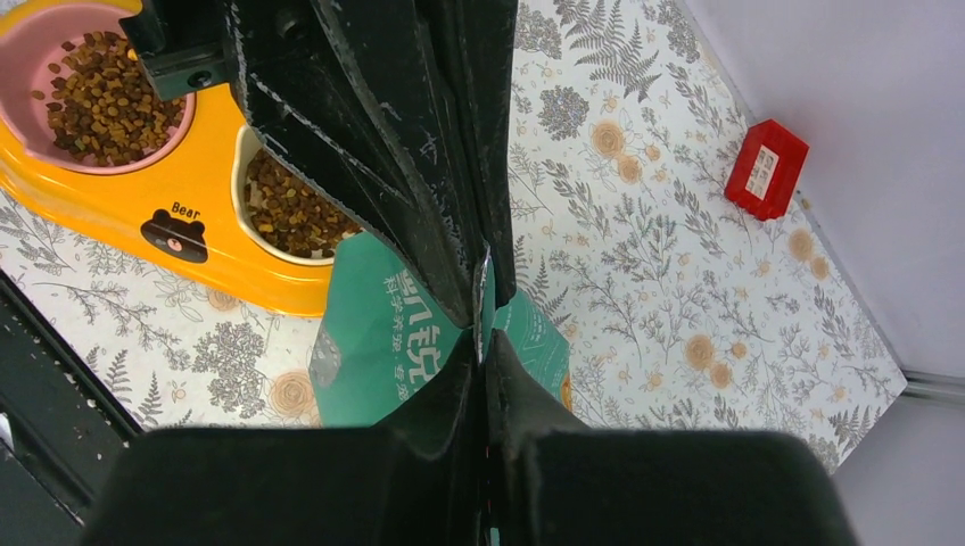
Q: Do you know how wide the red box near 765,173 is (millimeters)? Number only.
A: 74
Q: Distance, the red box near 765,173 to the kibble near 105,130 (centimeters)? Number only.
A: 65.9
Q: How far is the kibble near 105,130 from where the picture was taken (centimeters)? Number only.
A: 38.3
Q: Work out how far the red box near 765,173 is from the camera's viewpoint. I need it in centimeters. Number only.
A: 57.8
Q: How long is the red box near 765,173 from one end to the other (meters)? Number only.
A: 0.110
